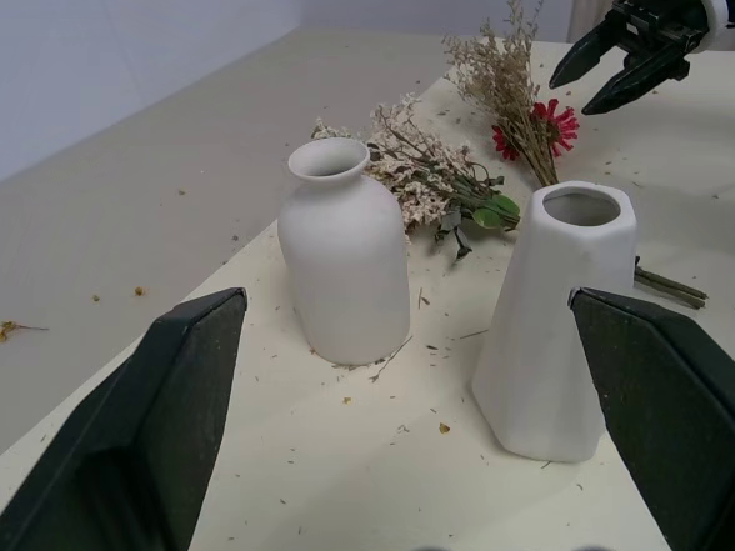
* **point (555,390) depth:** 22.1 centimetres.
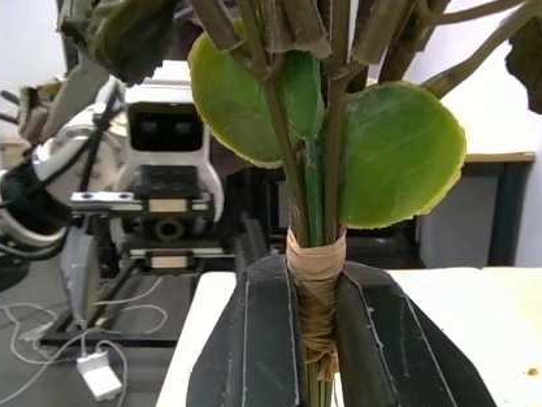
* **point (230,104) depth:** 8.4 centimetres.
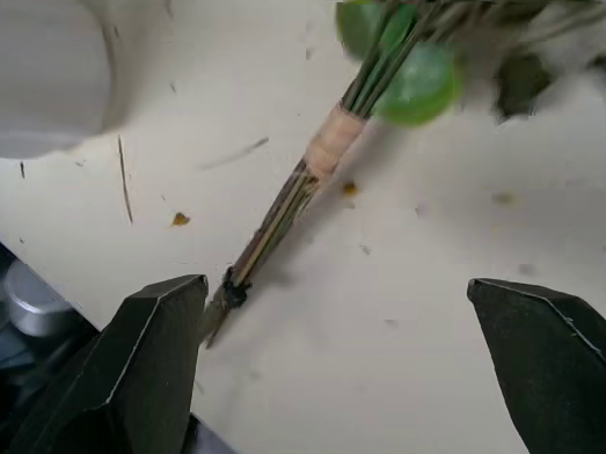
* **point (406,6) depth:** 12.7 centimetres.
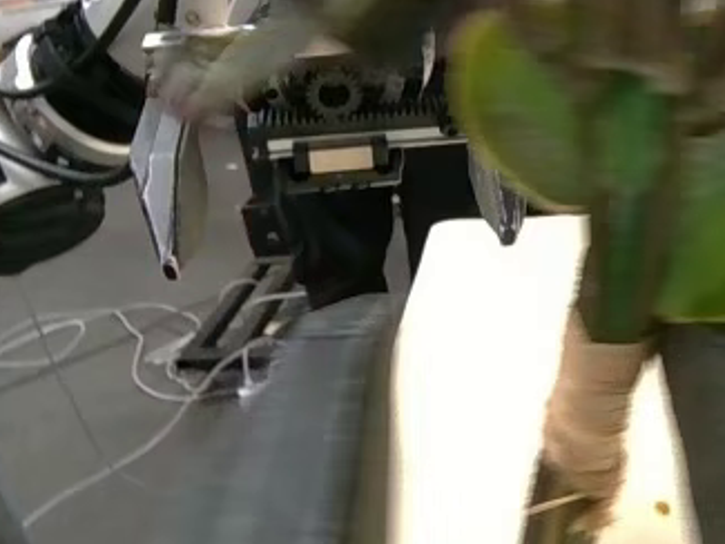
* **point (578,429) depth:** 9.9 centimetres.
